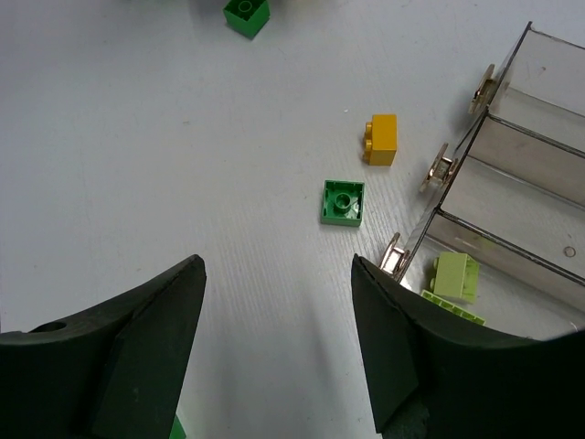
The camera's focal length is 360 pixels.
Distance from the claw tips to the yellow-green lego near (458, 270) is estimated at 15.8 centimeters.
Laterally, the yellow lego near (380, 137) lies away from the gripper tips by 7.5 centimeters right.
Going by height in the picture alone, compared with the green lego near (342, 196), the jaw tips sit lower.
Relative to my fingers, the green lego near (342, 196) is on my right.
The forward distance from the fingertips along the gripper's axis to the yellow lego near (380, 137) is 15.2 centimeters.
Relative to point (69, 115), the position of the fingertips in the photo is lower.
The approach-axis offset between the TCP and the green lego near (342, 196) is 11.9 centimeters.
